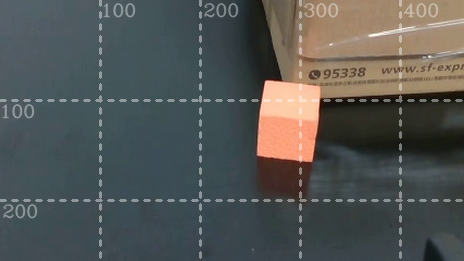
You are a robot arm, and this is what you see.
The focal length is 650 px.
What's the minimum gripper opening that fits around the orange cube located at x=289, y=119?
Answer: about 3.8 centimeters
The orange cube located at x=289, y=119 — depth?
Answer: about 41.4 centimeters
